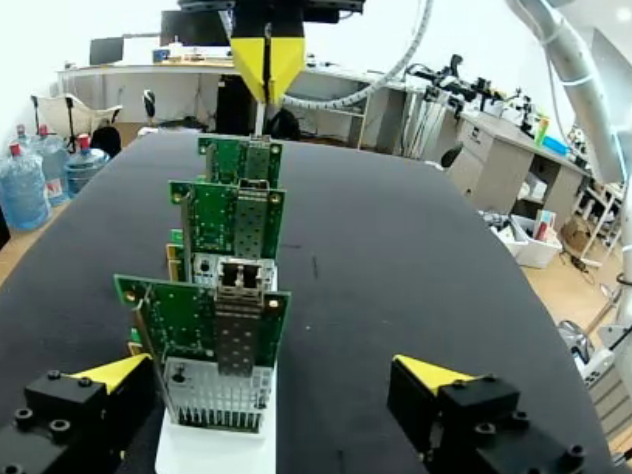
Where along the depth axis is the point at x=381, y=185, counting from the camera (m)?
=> About 0.585 m.
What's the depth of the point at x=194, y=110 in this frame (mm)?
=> Depth: 2724 mm.
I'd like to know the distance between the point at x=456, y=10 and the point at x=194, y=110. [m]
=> It's about 2.672 m.
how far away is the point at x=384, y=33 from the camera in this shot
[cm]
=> 245.1 cm from the camera.
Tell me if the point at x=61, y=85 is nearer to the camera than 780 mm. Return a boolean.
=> False
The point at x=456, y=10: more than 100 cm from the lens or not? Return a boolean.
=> True
